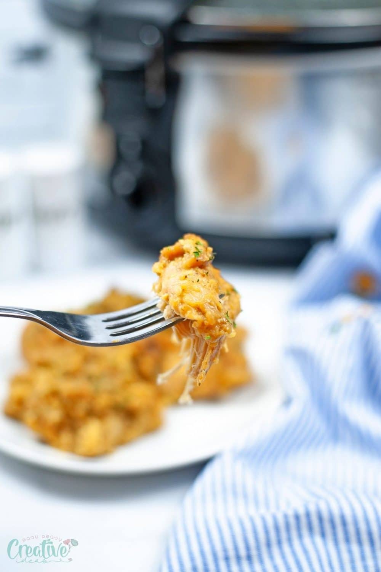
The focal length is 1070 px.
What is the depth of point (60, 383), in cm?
70.0
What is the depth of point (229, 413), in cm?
76.0
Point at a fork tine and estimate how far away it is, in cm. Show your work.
Position in the image: (144, 331)
Endpoints: (114, 341), (182, 318)
Apparent span = √((182 - 114)² + (341 - 318)²) = 72 px
Physical span ≈ 3.8 cm
Depth = focal length × physical span / apparent span = 1070 × 3.8 / 72 = 56.5 cm
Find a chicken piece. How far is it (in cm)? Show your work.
Position in the image: (196, 306)
Endpoints: (188, 234), (191, 401)
Apparent span = √((191 - 188)² + (401 - 234)²) = 167 px
Physical span ≈ 8.8 cm
Depth = focal length × physical span / apparent span = 1070 × 8.8 / 167 = 56.4 cm
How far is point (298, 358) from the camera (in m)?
0.786
